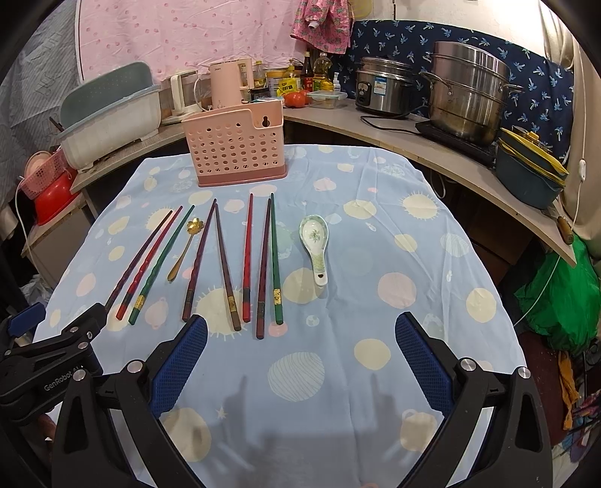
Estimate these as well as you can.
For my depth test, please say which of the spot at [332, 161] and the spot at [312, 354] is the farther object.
the spot at [332, 161]
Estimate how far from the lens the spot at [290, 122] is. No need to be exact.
89 centimeters
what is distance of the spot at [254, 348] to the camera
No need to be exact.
20 centimeters
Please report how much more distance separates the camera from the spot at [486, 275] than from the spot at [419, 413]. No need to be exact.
10 centimeters
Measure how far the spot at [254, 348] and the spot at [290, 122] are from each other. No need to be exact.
94 centimeters
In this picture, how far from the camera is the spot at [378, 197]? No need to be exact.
37 centimeters
